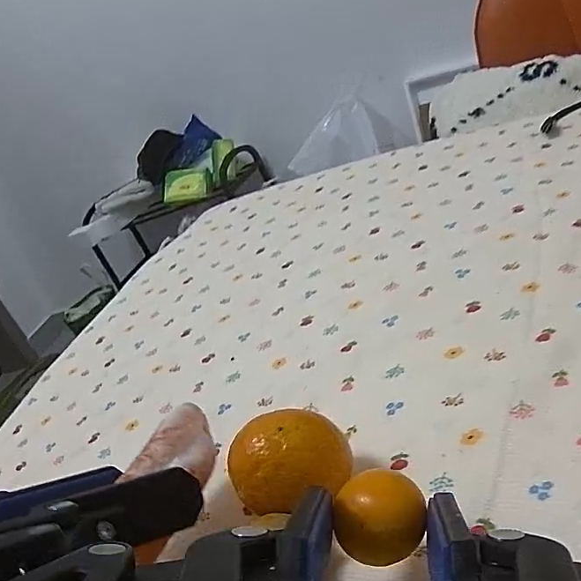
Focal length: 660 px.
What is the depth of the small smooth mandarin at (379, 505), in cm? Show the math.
True size ≈ 2.1 cm
Endpoints: (376, 566), (381, 469)
Apparent size = sqrt((381 - 376)^2 + (566 - 469)^2) = 97 px
Distance = focal length * true size / apparent size = 660 * 2.1 / 97 = 14.3 cm
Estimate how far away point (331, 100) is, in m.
1.72
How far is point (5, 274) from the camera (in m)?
2.43
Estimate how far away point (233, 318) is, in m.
0.36
